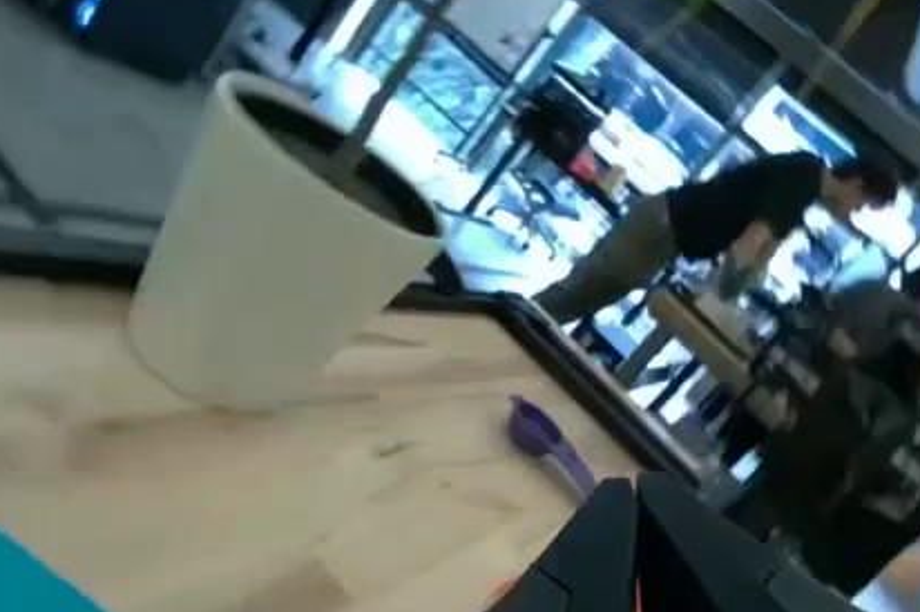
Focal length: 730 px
> From the tips of the fingers, how far forward along the approach axis is the white pot near (282, 240) in cm? Number only.
24.0
> Left of the end effector or right of it, where's the white pot near (282, 240)?
left
